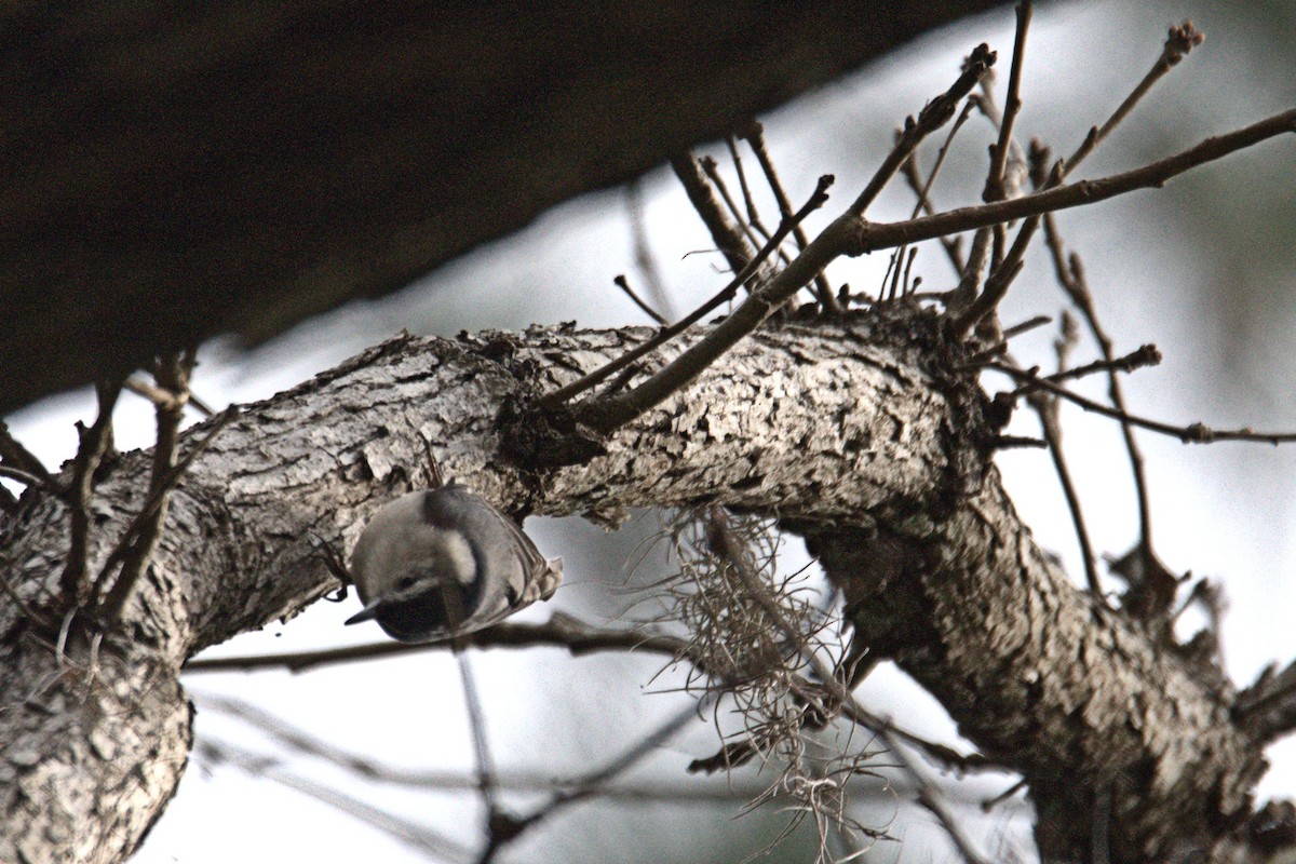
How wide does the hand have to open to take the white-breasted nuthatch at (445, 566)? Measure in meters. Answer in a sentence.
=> To grasp the white-breasted nuthatch at (445, 566), the gripper must open about 0.059 m.
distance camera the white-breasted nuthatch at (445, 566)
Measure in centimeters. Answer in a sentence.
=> From where the picture was taken, the white-breasted nuthatch at (445, 566) is about 64.0 cm away.
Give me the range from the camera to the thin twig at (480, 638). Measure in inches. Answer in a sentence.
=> The z-distance from the camera to the thin twig at (480, 638) is 35.7 in.
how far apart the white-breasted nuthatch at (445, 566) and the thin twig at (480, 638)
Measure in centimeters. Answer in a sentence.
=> The actual distance between the white-breasted nuthatch at (445, 566) and the thin twig at (480, 638) is close to 27.3 cm.
